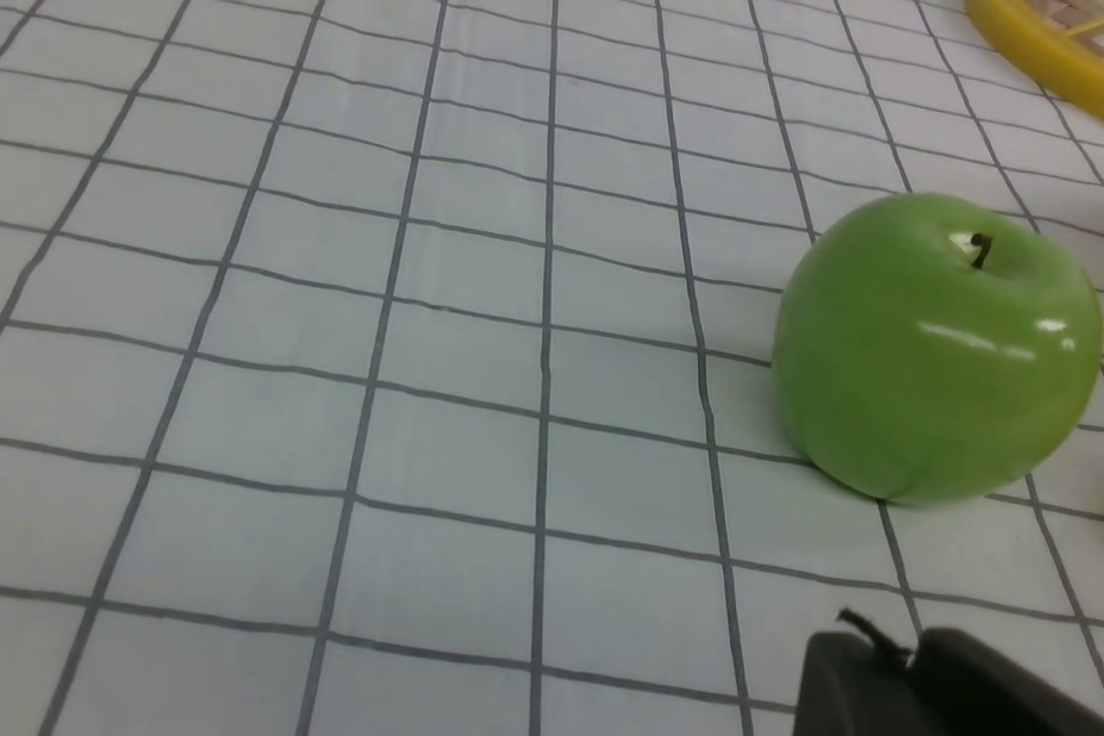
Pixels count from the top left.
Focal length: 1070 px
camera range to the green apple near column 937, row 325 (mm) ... 258
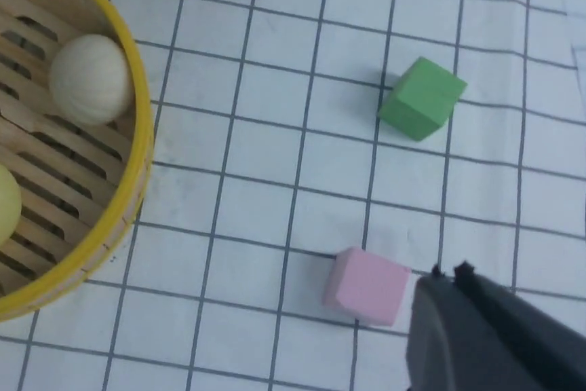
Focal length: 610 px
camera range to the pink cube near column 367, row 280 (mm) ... 352
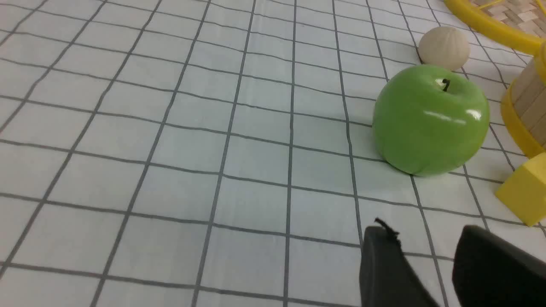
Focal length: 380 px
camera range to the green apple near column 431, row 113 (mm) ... 259
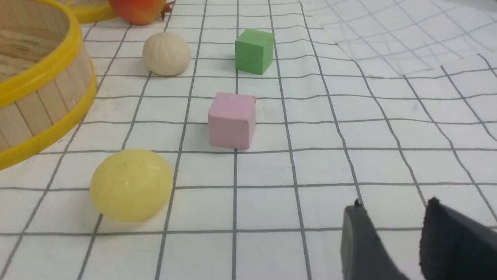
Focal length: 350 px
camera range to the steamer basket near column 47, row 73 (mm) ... 285
